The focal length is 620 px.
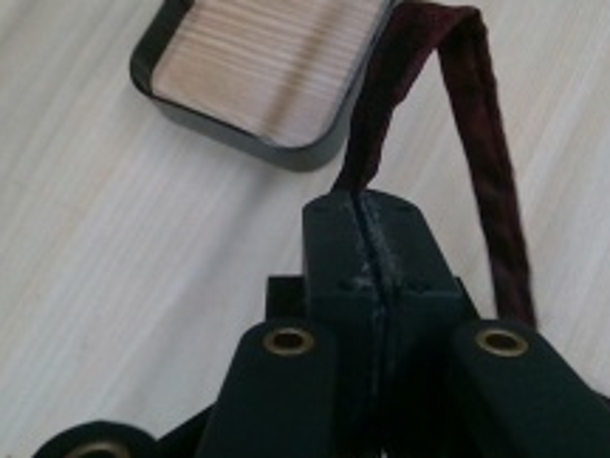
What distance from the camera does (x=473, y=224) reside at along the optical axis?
259 mm

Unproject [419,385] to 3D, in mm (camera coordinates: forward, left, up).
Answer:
(84, -15, -21)

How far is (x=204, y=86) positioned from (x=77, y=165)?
0.07 m

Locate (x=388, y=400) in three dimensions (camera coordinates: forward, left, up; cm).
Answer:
(8.4, -1.1, -2.3)

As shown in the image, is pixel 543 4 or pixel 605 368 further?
pixel 543 4

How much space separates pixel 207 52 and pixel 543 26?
15.6 cm

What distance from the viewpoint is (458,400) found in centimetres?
7.4

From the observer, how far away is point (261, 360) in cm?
7.1

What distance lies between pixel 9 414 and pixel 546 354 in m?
0.26

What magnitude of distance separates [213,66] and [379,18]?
80 millimetres

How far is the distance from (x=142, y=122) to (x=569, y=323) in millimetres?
208

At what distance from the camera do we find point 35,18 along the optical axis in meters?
0.32

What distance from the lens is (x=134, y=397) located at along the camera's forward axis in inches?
10.29

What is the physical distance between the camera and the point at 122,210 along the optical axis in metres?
0.28

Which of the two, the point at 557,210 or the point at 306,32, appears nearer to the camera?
the point at 557,210

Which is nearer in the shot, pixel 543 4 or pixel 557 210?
pixel 557 210

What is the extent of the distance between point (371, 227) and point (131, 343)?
18.7 cm

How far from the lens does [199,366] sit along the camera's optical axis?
26.1 cm

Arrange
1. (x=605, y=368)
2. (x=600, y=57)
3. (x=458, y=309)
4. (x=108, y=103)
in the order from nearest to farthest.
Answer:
(x=458, y=309), (x=605, y=368), (x=600, y=57), (x=108, y=103)

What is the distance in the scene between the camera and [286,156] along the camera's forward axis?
0.26 metres

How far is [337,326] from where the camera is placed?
83 mm

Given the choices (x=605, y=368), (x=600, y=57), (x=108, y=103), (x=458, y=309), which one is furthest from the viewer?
(x=108, y=103)

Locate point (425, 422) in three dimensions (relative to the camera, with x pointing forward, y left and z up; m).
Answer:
(0.085, -0.016, -0.026)
